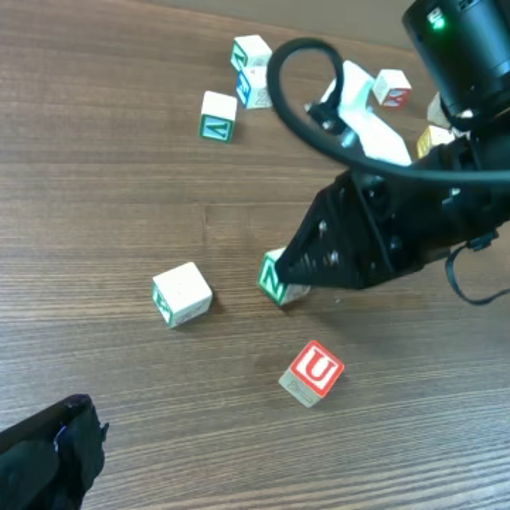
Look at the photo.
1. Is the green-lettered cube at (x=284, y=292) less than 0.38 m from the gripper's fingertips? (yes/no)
yes
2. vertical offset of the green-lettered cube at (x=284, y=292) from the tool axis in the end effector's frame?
down by 0.104 m
